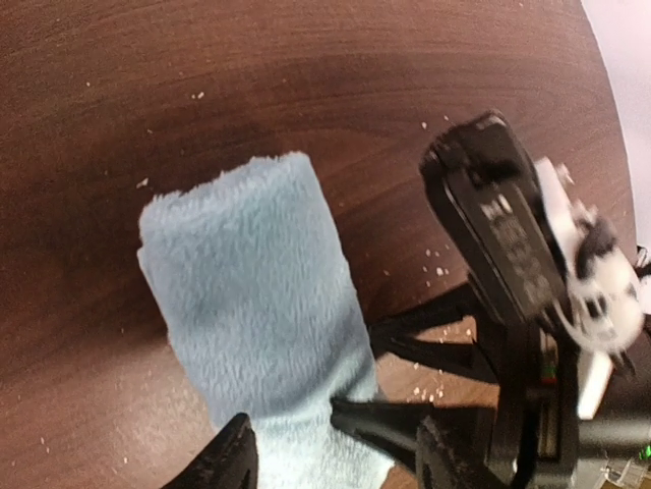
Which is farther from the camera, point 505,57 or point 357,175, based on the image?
point 505,57

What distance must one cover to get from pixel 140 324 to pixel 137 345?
1.0cm

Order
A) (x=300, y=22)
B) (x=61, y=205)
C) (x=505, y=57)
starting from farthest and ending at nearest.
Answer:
(x=505, y=57) → (x=300, y=22) → (x=61, y=205)

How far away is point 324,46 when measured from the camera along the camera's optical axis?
0.535ft

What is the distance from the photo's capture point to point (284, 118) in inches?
6.18

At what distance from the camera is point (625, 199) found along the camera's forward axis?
1.266 feet

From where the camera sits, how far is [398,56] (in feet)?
0.606

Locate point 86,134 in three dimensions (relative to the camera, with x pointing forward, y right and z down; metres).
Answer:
(0.117, -0.108, -0.052)

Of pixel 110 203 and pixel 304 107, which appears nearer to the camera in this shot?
pixel 110 203

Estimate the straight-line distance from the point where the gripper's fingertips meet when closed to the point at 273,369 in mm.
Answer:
36

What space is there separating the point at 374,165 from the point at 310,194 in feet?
0.226

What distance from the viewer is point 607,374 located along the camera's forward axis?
92 mm

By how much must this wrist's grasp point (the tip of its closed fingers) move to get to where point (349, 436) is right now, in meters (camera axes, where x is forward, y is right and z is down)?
(0.044, 0.006, 0.027)

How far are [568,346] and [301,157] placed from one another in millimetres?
124

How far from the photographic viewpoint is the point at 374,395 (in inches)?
6.05

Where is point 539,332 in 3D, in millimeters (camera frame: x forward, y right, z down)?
(114, 79, 30)

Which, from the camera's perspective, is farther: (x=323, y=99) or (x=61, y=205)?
(x=323, y=99)

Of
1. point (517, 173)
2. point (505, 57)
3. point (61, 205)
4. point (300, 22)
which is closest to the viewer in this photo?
point (517, 173)

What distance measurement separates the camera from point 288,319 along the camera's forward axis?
4.78 inches

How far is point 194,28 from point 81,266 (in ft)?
0.403

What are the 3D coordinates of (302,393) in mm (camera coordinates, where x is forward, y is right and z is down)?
(123, -12, 53)

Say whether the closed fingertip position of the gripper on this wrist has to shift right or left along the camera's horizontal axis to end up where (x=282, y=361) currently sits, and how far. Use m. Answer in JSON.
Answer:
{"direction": "left", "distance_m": 0.020}

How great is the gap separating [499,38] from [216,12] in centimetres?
23.3

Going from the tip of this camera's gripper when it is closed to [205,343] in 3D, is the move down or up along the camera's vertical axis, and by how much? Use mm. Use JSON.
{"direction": "up", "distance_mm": 22}

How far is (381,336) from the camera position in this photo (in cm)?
17.6

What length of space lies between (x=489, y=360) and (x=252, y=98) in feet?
0.573

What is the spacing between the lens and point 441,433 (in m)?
0.077
